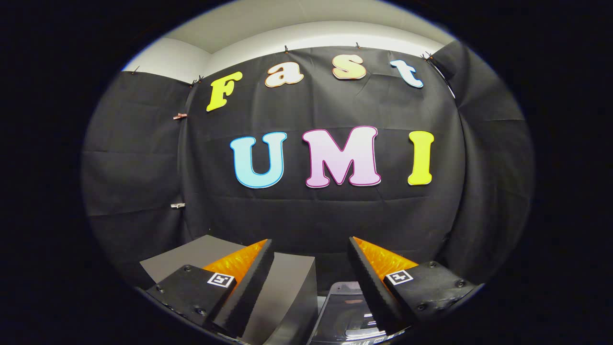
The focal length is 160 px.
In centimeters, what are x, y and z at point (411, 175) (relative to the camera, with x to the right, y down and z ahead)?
(52.5, -2.1, 69.7)

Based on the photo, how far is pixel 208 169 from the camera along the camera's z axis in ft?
2.755

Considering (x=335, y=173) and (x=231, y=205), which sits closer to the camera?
(x=335, y=173)

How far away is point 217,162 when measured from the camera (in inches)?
32.52

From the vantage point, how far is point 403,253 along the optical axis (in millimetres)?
728

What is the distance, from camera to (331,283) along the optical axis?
2.665ft

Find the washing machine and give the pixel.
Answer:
(349, 316)

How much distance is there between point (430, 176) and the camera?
2.231 ft

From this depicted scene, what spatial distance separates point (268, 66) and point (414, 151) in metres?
1.042

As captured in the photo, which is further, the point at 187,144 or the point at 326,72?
the point at 187,144

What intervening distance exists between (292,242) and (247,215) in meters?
0.311

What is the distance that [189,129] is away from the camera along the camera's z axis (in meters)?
0.830

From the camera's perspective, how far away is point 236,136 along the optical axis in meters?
0.793

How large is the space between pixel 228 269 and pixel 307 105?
827 mm

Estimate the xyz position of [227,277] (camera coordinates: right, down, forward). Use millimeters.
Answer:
(-49, 67, 65)

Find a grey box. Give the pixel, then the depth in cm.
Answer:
(283,288), 22.5 cm

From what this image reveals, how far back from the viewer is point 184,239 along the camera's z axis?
2.583ft

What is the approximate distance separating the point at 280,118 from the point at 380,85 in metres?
0.602
